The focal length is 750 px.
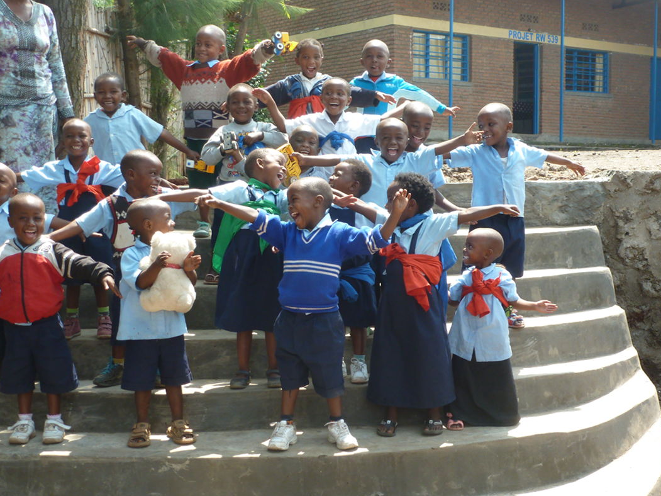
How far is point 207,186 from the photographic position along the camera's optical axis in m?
5.30

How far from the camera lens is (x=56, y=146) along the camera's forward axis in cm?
512

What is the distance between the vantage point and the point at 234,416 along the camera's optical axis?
3.96m

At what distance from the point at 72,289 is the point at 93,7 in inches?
154

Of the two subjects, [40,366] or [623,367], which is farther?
[623,367]

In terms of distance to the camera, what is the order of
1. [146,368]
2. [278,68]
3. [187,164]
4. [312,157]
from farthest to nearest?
1. [278,68]
2. [187,164]
3. [312,157]
4. [146,368]

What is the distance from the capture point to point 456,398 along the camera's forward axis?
400 cm

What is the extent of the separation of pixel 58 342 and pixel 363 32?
13.5m

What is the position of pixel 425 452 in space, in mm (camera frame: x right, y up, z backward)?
(466, -1001, -3633)

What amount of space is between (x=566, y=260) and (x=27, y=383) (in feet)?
12.3

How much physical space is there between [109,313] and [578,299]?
3136 mm

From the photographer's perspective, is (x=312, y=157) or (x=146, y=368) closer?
(x=146, y=368)

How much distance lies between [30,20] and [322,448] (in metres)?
3.19

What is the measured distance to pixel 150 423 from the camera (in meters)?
3.94

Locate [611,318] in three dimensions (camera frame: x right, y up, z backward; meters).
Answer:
(1.91, -0.48, -5.03)

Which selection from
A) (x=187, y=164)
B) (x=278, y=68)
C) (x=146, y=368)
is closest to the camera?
(x=146, y=368)

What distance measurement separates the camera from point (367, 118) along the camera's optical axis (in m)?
5.07

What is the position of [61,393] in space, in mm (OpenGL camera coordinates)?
(-1382, -748, -3852)

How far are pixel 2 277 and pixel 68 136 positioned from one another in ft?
3.32

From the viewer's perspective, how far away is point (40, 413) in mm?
4014

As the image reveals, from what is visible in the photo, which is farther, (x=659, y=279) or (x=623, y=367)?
(x=659, y=279)

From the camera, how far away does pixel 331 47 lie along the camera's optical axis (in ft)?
55.4

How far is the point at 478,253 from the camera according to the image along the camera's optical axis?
3.98 meters
